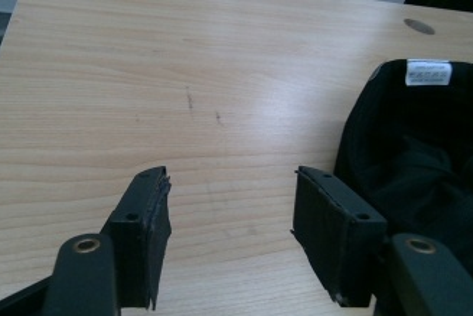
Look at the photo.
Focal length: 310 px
How much is the width of the white label at pixel column 429, row 72 (millimeters)? Leave out the unit.
17

Give me the longest visible dimension of the white label at pixel column 429, row 72. (in millimeters) Leave out the unit.
31

